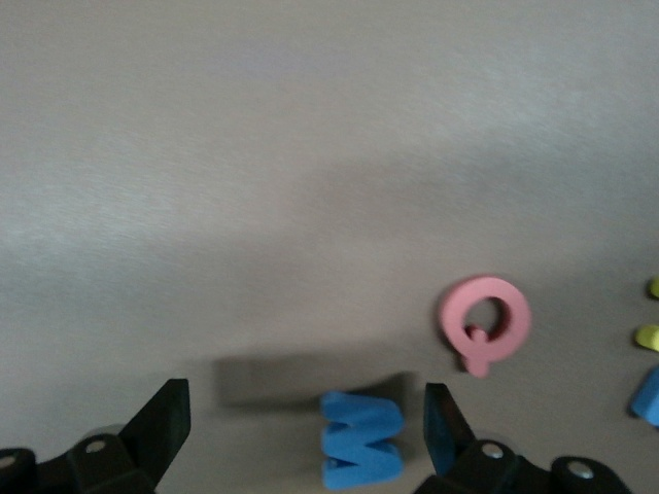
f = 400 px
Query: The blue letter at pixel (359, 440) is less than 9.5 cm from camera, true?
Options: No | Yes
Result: No
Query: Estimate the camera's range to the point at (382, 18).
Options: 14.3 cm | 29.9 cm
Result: 14.3 cm
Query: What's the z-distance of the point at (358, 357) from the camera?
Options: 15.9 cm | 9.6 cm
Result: 15.9 cm
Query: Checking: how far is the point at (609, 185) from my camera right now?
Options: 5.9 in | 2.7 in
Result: 5.9 in
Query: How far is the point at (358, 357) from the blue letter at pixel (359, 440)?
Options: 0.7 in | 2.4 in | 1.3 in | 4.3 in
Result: 1.3 in
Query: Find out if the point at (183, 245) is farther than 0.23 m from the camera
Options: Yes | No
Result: No
